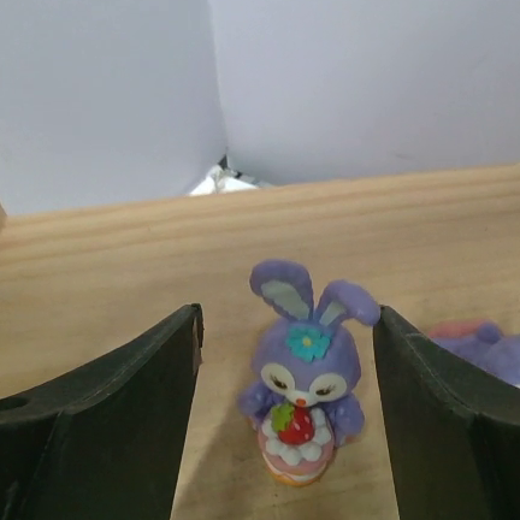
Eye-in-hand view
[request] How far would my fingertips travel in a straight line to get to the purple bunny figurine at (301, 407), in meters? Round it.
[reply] It's 0.04 m.
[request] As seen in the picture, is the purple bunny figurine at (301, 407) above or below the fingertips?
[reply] The purple bunny figurine at (301, 407) appears below the fingertips in the picture.
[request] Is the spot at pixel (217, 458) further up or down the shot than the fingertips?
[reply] The spot at pixel (217, 458) is further down in the shot.
